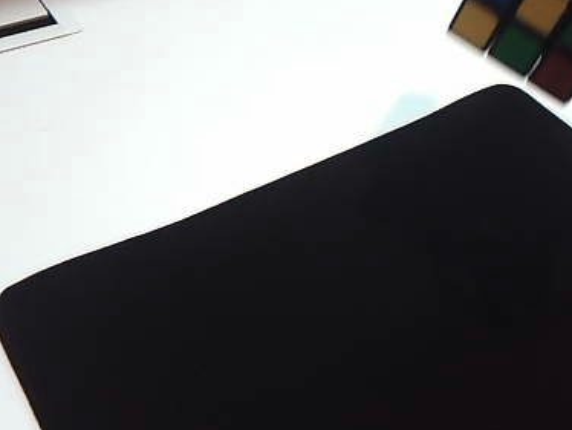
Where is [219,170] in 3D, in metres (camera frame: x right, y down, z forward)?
(-0.040, -0.027, 0.416)

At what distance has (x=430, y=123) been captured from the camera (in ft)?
1.486

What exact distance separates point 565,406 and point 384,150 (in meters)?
0.184

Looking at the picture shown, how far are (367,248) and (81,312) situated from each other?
15.0 cm

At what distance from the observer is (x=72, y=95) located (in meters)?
0.453

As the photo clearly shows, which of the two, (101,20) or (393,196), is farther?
(101,20)

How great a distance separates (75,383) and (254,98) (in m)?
0.220

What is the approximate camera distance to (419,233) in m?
0.389

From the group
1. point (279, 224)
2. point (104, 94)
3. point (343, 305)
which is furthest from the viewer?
point (104, 94)

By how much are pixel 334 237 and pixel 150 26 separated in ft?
0.757

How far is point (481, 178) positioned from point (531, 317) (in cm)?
10.1

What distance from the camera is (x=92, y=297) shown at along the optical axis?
1.149 feet

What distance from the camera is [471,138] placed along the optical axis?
1.459 ft

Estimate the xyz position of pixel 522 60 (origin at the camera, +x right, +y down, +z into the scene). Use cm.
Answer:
(9.6, -6.3, 27.5)

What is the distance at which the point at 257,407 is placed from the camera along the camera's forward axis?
1.036ft

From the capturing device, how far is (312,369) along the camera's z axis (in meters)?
0.330

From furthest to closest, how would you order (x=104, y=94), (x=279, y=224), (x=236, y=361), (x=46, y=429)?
(x=104, y=94) > (x=279, y=224) > (x=236, y=361) > (x=46, y=429)

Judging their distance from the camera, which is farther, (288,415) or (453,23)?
(288,415)

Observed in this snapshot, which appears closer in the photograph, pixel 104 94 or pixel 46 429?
pixel 46 429

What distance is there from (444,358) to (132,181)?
20.1 cm

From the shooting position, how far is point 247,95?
0.464m

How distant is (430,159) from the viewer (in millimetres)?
429

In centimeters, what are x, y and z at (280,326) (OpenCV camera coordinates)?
(-0.2, 5.5, 34.4)
